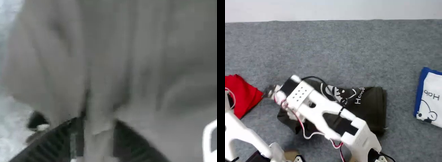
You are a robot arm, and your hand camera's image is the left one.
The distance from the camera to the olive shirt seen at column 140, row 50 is 14.5 cm.
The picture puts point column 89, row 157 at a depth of 18.8 cm.
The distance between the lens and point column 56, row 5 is 13.5 cm.
